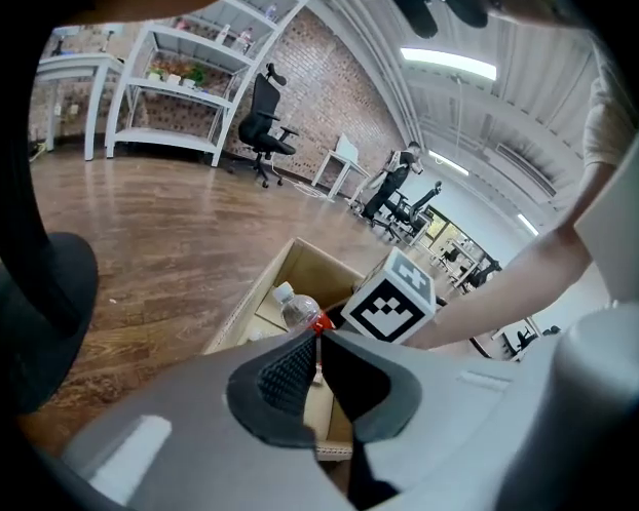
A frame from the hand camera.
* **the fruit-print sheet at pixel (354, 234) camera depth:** Fruit-print sheet not visible
